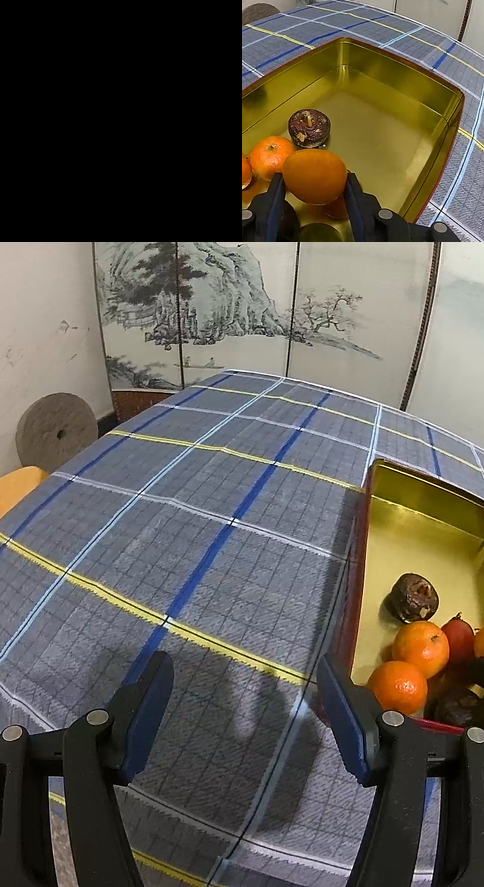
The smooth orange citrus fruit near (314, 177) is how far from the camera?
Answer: Around 9.5 cm
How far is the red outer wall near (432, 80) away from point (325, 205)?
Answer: Around 17.5 cm
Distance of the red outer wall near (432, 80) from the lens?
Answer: Around 21.0 cm
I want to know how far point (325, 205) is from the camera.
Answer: Around 13.2 cm
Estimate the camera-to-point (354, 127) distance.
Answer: Around 20.2 cm
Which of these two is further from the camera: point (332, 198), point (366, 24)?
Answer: Point (366, 24)
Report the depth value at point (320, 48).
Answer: Around 21.7 cm
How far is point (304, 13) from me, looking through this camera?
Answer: Around 46.1 cm
